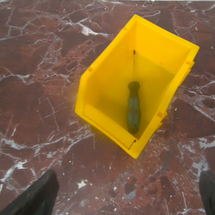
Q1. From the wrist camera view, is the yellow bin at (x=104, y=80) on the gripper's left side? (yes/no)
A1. Yes.

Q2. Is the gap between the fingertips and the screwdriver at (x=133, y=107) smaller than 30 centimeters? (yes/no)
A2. Yes.

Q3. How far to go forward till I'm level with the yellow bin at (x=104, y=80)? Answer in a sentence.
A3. For the fingertips to be even with the yellow bin at (x=104, y=80), the arm must advance 18.1 centimeters.

